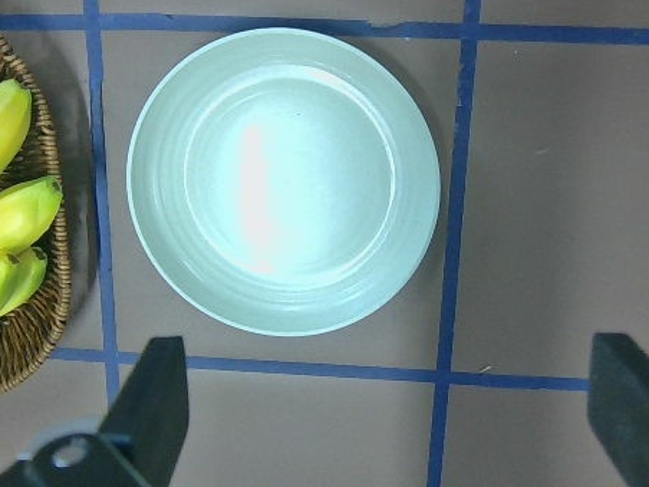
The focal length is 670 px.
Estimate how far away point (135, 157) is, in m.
0.422
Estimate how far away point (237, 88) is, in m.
0.421
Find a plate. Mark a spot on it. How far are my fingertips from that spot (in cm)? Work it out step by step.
Where the fingertips would meet: pixel (387, 349), depth: about 15.9 cm
Plate: pixel (285, 165), depth: about 43.5 cm
Forward = object depth - fingertip depth = 43.5 - 15.9 = 27.6 cm
Right of the fingertips: about -4.6 cm
Down from the fingertips: about -5.2 cm
Distance = sqrt(forward^2 + right^2 + down^2) = sqrt(27.6^2 + (-4.6)^2 + (-5.2)^2) = 28.5 cm
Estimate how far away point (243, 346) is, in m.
0.477
